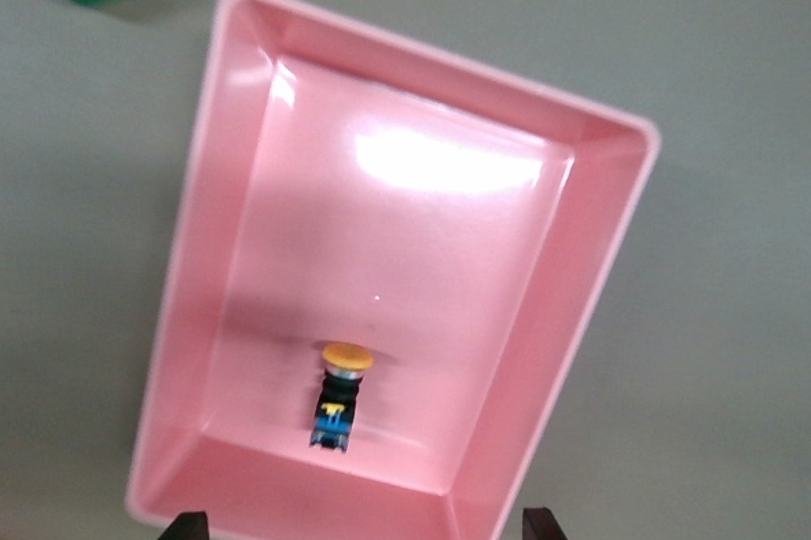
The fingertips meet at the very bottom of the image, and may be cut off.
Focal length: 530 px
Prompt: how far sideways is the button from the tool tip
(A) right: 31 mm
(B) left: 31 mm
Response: (B) left: 31 mm

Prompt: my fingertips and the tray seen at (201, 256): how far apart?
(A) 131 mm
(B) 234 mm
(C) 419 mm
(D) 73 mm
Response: (B) 234 mm

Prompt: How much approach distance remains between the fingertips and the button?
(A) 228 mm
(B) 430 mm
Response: (A) 228 mm

